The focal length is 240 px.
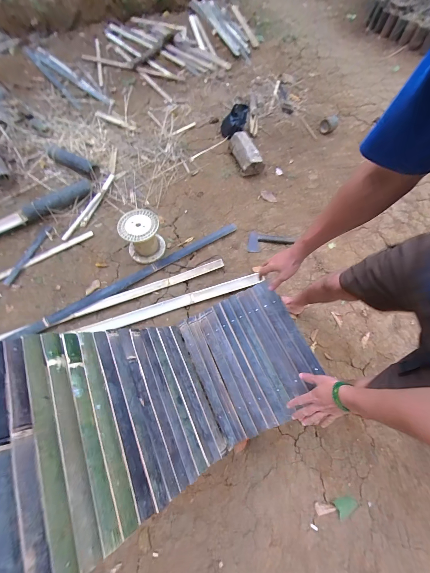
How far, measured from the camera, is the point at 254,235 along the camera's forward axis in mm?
1394

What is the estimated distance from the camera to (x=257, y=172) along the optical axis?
5.278 feet

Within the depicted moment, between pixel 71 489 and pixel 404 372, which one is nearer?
pixel 71 489

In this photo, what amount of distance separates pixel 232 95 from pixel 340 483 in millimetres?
2650

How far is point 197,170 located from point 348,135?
3.710 ft

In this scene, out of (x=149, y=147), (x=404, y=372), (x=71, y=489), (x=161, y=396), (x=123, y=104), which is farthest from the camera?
(x=123, y=104)

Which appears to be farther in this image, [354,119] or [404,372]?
[354,119]

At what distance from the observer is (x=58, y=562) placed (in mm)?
353

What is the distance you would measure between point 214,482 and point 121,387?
0.642 m

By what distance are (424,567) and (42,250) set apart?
6.963ft

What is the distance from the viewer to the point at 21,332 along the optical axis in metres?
1.102

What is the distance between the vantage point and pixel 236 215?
1.477 metres

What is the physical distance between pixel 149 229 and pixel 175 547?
1.232 m

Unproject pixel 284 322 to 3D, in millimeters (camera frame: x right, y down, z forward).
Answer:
(217, 113, 750)

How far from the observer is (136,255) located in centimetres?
131.3

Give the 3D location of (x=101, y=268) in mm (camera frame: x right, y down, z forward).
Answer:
(-616, -99, 1304)

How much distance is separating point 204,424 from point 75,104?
2496mm

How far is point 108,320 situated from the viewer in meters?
1.154

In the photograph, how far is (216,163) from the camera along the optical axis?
1.672 m

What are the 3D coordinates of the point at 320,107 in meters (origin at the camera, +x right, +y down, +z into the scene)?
(0.849, -1.449, 1.948)

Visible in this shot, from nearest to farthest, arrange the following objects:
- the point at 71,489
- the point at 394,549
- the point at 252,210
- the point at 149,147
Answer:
the point at 71,489 < the point at 394,549 < the point at 252,210 < the point at 149,147

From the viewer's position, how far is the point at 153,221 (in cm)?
116.2

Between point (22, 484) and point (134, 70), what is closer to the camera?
point (22, 484)
